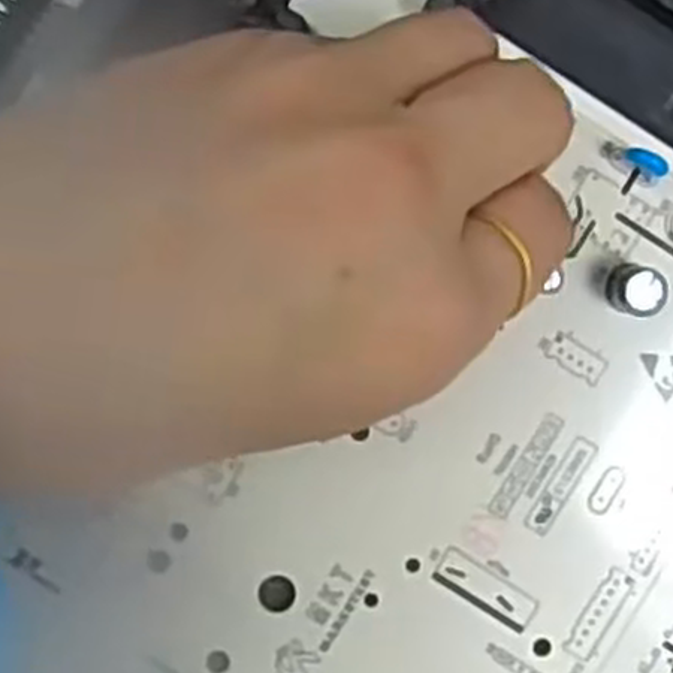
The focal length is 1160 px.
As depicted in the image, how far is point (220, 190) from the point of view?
6.29 inches

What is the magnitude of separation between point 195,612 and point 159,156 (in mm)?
121

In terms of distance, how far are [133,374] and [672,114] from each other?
13.6cm

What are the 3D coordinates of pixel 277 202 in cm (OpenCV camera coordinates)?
(-0.8, -1.8, 15.9)

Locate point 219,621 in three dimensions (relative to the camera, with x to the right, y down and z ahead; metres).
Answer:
(-0.024, 0.059, 0.252)

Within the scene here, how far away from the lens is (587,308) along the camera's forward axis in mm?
246

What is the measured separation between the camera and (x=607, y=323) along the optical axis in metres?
0.246

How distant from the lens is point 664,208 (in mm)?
244

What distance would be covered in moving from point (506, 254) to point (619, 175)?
7.8 centimetres

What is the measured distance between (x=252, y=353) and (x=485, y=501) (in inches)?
3.95

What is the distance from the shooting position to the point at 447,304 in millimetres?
163

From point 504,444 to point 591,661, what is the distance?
5.0 centimetres

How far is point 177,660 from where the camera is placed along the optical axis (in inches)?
9.98

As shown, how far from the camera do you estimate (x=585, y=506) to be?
24.9cm

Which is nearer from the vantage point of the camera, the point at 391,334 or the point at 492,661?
the point at 391,334

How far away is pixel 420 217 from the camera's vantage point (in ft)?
0.524

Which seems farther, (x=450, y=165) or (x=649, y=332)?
(x=649, y=332)

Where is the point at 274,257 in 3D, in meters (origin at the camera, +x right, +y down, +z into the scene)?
(-0.008, -0.011, 0.159)

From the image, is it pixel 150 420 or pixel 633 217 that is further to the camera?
pixel 633 217

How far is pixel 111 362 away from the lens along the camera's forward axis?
16.7cm

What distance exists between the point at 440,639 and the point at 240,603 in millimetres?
43
